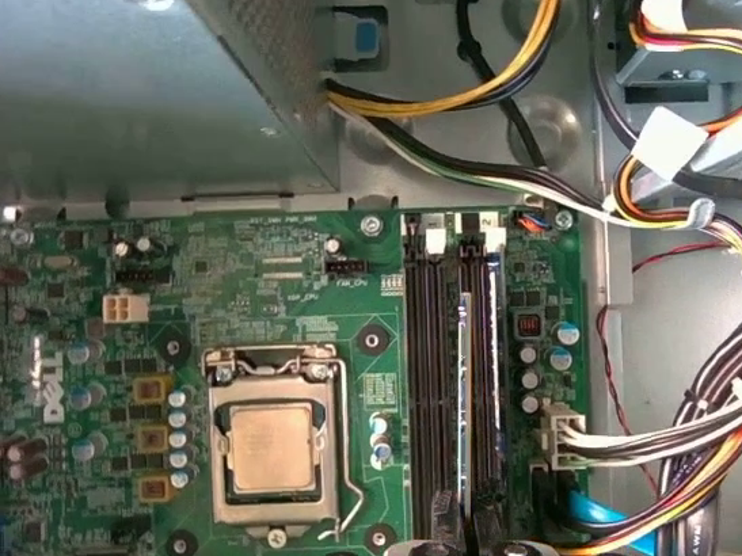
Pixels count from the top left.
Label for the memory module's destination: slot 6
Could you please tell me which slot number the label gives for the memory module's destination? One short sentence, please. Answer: The label gives slot 6.
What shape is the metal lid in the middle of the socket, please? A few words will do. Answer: Roughly square
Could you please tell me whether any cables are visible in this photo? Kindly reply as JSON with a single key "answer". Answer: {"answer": "yes"}
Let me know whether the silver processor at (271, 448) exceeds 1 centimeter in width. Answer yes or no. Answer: Yes.
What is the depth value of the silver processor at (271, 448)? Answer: Close to 20.0 centimeters.
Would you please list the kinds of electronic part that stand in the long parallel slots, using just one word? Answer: Memory
